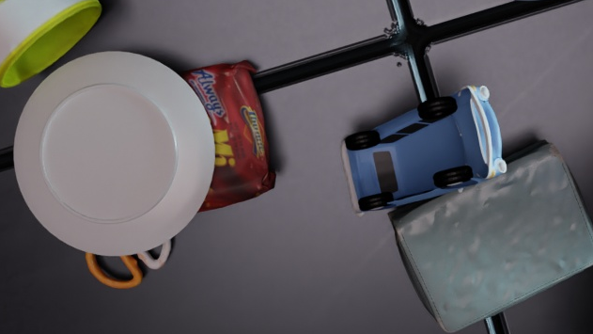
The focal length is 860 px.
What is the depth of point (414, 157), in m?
0.53
